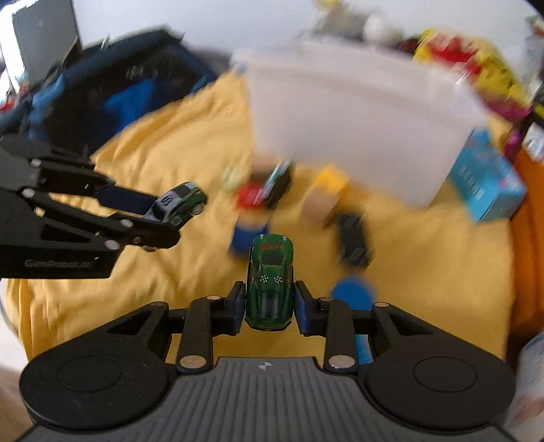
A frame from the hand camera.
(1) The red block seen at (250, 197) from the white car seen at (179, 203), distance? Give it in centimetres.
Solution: 9.5cm
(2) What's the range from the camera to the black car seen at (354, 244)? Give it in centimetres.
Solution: 22.7cm
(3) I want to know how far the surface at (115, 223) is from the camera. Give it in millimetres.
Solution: 116mm
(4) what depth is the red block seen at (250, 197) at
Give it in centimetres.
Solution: 26.2cm
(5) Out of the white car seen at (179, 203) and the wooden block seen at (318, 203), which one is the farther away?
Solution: the wooden block
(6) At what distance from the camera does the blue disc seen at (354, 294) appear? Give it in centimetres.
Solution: 20.0cm
